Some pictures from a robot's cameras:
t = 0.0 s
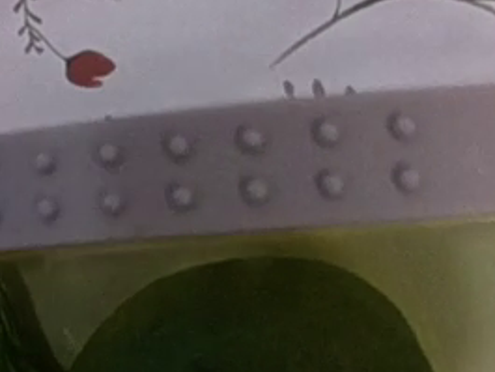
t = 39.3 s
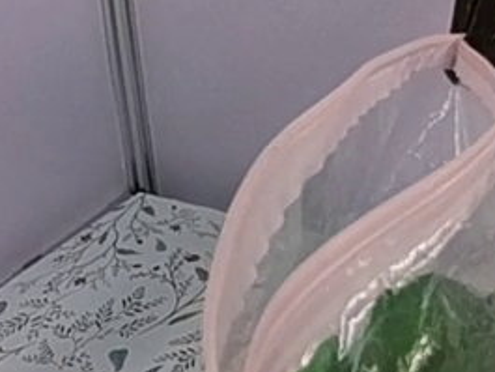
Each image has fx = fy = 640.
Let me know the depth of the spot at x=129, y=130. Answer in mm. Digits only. 862
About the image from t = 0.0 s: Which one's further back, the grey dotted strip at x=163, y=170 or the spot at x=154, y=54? spot at x=154, y=54
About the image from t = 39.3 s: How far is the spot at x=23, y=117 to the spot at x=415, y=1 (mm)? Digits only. 452
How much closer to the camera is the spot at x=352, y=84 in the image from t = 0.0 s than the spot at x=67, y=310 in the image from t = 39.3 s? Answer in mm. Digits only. 490
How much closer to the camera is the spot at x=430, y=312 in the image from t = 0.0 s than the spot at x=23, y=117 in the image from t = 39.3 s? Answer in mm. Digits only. 572
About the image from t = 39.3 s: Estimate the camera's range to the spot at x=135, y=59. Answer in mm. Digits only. 824
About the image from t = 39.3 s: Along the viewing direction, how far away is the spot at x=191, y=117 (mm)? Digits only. 828
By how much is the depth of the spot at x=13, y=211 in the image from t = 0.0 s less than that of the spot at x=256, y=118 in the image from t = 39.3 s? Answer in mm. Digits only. 724
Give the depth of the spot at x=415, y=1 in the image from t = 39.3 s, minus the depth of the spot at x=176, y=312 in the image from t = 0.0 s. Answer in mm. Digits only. 532
